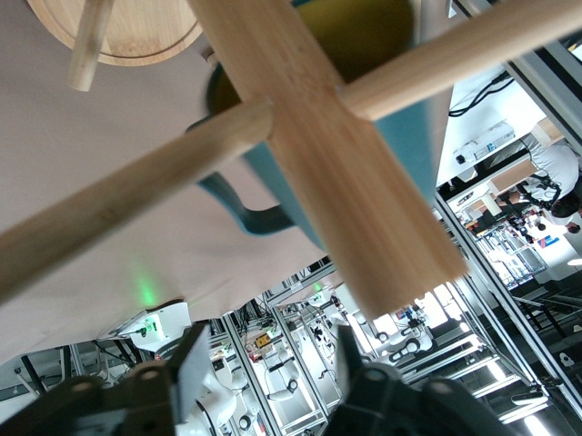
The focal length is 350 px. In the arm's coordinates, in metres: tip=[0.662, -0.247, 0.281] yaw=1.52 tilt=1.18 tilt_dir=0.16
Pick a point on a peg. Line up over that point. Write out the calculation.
Peg: pixel (136, 195)
Spot straight below the gripper: above the picture
Gap right in the picture ≈ -0.004 m
Gap up in the picture ≈ 0.112 m (measured parallel to the ground, though from here the point appears below the landing spot)
Picture right, in the arm's axes = (cos(yaw), sin(yaw)) = (cos(1.52), sin(1.52)) = (0.051, 0.999)
Picture up, in the arm's axes = (-sin(yaw), cos(yaw)) = (-0.999, 0.051)
Move = gap right × picture right + gap up × picture up = -0.004 × (0.051, 0.999) + 0.112 × (-0.999, 0.051) = (-0.112, 0.002) m
New position = tip + move = (0.662, -0.247) + (-0.112, 0.002) = (0.550, -0.245) m
Length of the move = √((-0.112)² + 0.002²) = 0.112 m
Lined up before the move (within 0.02 m)? 0.112 ≥ 0.02, so no
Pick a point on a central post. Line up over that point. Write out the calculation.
Central post: pixel (317, 136)
Spot straight below the gripper: above the picture
Gap right in the picture ≈ 0.034 m
Gap up in the picture ≈ 0.113 m (measured parallel to the ground, though from here the point appears below the landing spot)
Picture right, in the arm's axes = (cos(yaw), sin(yaw)) = (cos(1.52), sin(1.52)) = (0.051, 0.999)
Picture up, in the arm's axes = (-sin(yaw), cos(yaw)) = (-0.999, 0.051)
Move = gap right × picture right + gap up × picture up = 0.034 × (0.051, 0.999) + 0.113 × (-0.999, 0.051) = (-0.111, 0.040) m
New position = tip + move = (0.662, -0.247) + (-0.111, 0.040) = (0.551, -0.207) m
Length of the move = √((-0.111)² + 0.040²) = 0.118 m
Lined up before the move (within 0.02 m)? 0.118 ≥ 0.02, so no
